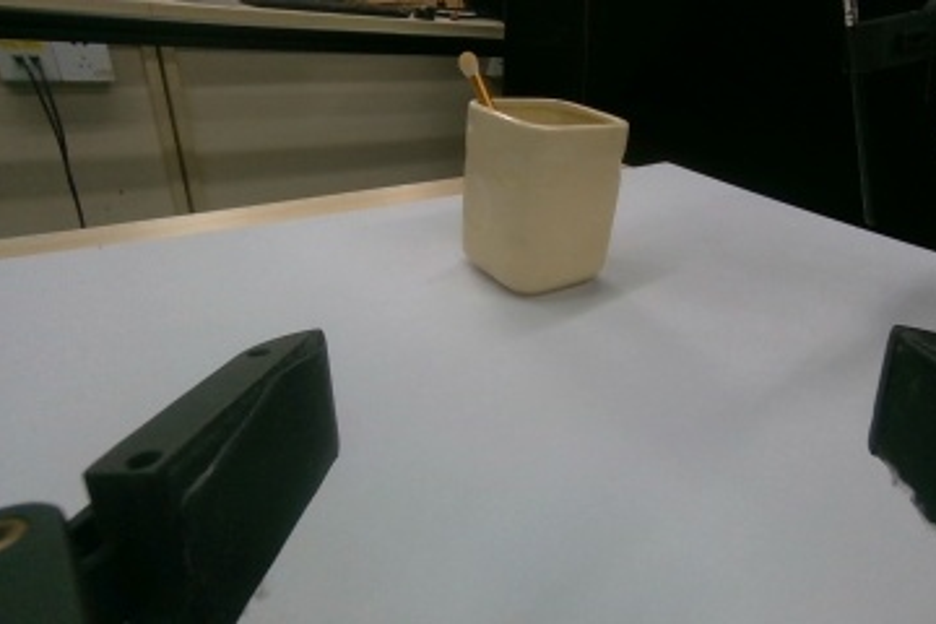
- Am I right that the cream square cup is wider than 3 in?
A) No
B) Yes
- B
